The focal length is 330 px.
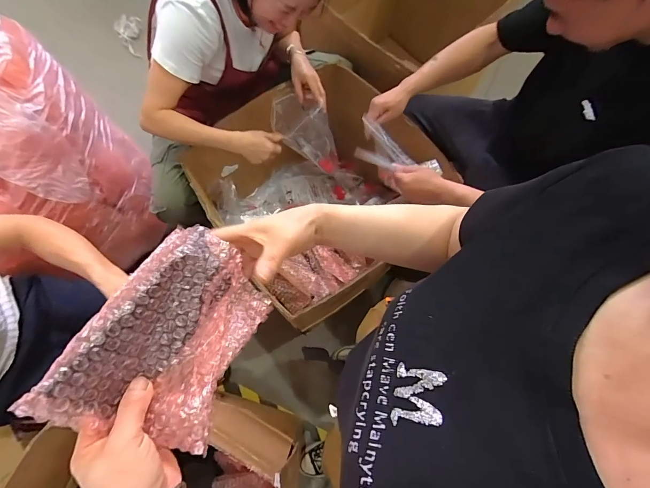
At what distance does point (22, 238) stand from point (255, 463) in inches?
24.67

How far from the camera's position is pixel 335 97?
1.042 metres

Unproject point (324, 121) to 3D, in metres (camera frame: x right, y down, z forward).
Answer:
(-0.002, -0.354, 0.970)

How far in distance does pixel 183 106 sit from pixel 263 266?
865mm

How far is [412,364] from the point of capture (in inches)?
9.34

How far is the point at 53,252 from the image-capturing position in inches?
25.06

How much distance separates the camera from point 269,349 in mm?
1229

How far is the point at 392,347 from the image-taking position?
9.91 inches

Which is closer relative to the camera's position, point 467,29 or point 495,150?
point 495,150

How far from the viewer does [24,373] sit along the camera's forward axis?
0.761m

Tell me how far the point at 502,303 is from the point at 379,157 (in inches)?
24.26

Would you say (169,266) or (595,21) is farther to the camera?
(595,21)

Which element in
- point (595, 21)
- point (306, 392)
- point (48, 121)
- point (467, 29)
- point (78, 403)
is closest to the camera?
point (78, 403)

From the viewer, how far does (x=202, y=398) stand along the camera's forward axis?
0.288 m

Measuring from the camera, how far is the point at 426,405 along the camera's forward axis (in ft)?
0.714

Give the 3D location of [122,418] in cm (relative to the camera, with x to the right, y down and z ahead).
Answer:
(-16.1, 13.9, 26.5)

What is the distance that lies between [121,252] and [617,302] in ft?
4.034

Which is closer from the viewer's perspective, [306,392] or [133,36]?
[306,392]

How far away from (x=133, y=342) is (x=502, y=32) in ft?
3.067

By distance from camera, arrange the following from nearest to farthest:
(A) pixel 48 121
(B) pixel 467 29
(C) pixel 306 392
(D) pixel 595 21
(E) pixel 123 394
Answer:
1. (E) pixel 123 394
2. (D) pixel 595 21
3. (A) pixel 48 121
4. (C) pixel 306 392
5. (B) pixel 467 29

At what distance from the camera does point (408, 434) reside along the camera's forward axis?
0.212 m

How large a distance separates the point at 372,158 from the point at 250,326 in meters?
0.550

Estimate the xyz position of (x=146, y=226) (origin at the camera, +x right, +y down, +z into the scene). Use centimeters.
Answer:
(-62.4, -6.1, 117.0)
